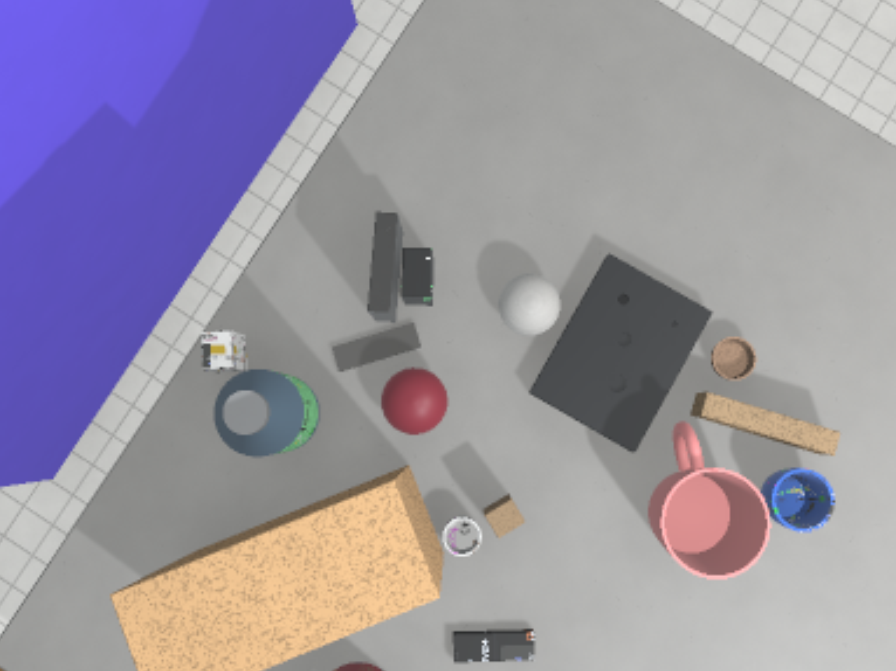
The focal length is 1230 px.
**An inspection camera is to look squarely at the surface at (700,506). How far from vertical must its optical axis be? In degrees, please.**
0°

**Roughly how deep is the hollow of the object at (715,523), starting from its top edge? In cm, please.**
10 centimetres

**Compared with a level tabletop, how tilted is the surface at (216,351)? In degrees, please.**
0°

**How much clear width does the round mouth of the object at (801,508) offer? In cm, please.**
4 centimetres

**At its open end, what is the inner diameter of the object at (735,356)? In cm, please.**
3 centimetres

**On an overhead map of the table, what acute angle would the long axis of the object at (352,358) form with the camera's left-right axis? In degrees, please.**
17°

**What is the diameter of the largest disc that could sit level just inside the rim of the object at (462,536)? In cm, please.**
3 centimetres

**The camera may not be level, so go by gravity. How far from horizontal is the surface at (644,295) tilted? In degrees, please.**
0°

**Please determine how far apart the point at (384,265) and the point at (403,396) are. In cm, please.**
11 centimetres

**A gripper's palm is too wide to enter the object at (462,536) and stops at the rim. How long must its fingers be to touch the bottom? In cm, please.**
3 centimetres

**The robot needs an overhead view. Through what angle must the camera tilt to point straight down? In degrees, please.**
4°

